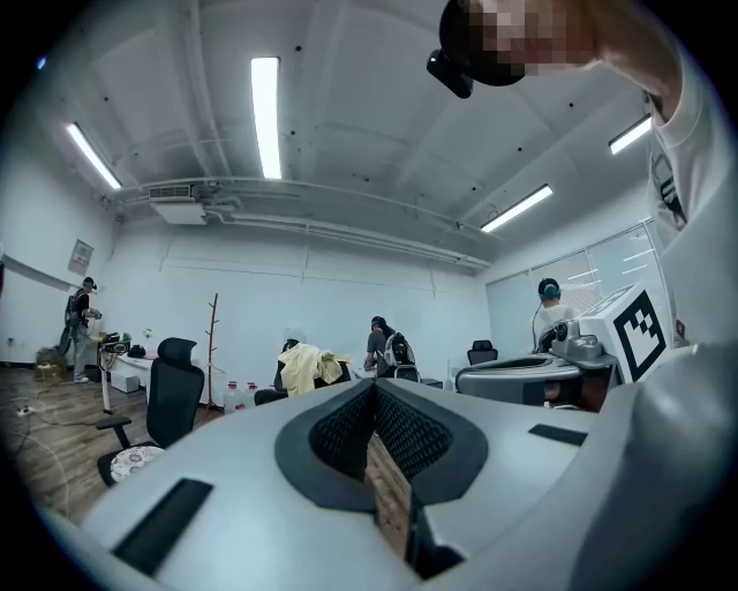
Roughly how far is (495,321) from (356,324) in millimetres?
2874

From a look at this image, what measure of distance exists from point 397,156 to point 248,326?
3.224 m

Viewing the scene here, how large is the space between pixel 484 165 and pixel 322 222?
2659 millimetres

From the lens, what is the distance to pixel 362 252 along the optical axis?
9.911ft

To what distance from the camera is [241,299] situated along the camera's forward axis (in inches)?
86.43

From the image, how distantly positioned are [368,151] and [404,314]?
2598 millimetres

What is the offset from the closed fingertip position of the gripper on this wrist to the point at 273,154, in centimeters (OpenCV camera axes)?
(-88.6, -133.9, 111.6)

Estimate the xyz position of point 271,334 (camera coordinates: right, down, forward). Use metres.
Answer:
(-1.373, 0.567, 2.225)

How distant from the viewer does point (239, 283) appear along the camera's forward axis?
7.328 feet

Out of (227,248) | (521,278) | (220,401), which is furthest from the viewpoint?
(521,278)

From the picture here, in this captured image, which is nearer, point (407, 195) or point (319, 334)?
point (319, 334)

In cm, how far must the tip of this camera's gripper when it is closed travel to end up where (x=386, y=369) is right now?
176.1

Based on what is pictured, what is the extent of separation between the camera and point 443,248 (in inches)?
112.00

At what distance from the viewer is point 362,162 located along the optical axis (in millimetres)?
2238

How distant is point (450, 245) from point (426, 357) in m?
2.344

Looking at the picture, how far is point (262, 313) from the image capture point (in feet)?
7.383

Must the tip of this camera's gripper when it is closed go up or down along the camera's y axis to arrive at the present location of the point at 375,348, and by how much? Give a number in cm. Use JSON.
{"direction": "down", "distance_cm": 57.0}

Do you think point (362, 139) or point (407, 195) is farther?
point (407, 195)

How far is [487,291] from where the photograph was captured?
3436 millimetres

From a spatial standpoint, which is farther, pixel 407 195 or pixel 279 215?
pixel 407 195

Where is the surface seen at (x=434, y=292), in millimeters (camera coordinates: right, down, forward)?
(1258, -24, 3273)

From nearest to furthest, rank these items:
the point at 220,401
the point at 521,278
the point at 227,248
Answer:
the point at 220,401, the point at 227,248, the point at 521,278

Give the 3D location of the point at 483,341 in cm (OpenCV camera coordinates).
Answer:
(190.3, 79.0, 255.3)

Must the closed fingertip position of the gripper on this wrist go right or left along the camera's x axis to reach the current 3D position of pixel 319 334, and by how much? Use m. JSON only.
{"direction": "left", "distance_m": 0.726}

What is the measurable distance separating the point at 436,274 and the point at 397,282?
973 millimetres

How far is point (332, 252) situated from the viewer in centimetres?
283.6

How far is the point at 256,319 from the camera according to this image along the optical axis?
86.76 inches
